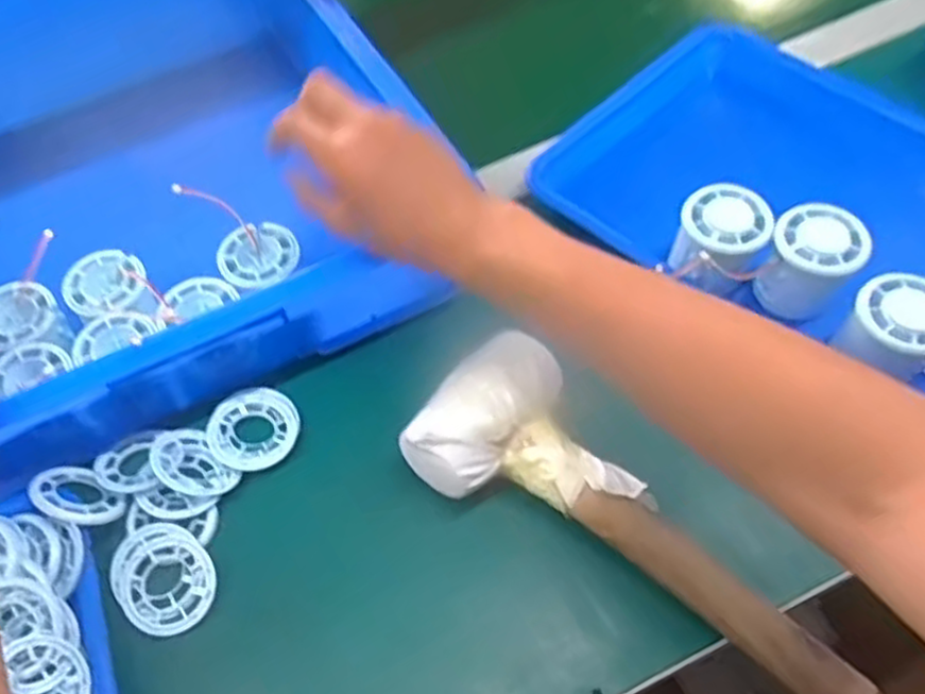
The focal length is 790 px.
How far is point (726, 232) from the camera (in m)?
0.507
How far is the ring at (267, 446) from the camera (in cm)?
52.1
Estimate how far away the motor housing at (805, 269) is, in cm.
52.0
